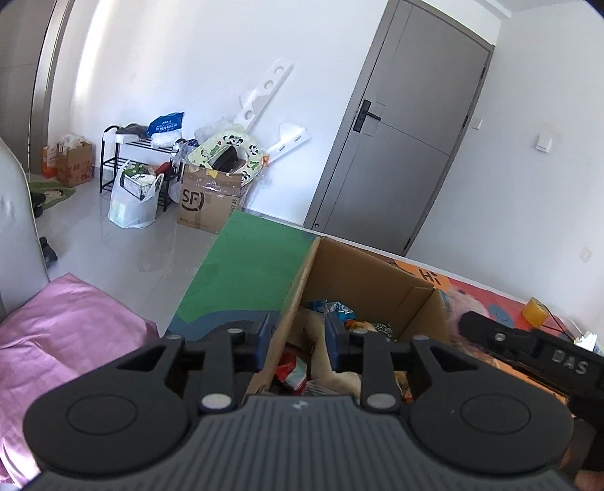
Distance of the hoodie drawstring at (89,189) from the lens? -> not in the image
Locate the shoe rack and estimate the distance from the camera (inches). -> (145,144), 63.6 inches
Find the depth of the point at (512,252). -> 42.4 inches
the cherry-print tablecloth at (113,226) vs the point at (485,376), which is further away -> cherry-print tablecloth not visible
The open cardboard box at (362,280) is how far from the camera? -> 12.2 inches
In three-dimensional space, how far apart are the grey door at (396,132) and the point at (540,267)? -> 50.2 inches
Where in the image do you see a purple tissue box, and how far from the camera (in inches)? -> purple tissue box not visible
